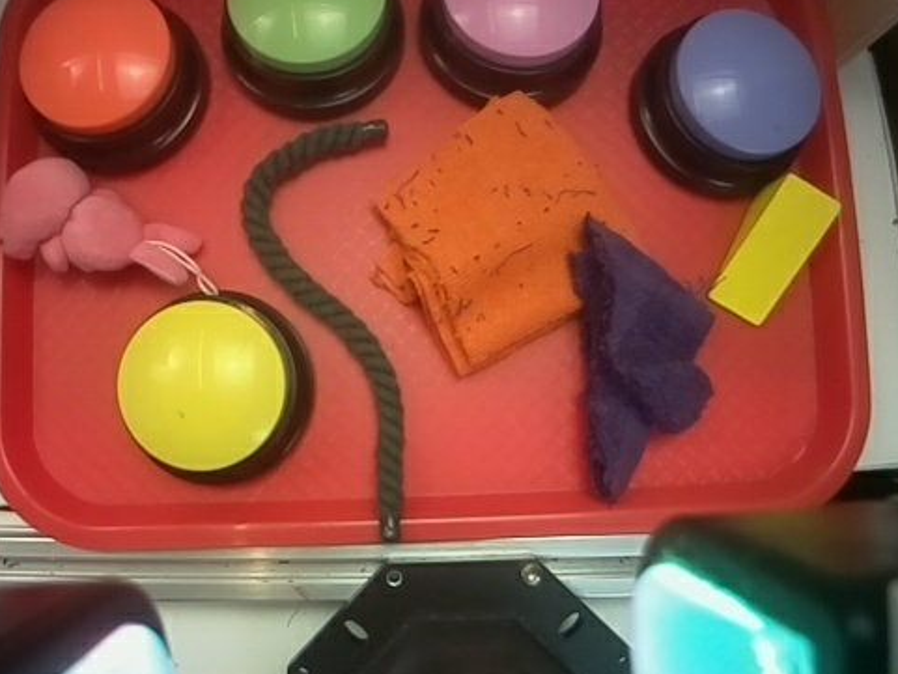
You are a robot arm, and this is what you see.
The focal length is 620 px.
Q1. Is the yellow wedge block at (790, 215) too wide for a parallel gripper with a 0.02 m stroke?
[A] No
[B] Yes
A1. B

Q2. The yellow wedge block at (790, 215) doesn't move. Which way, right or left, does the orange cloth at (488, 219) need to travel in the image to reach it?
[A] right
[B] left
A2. A

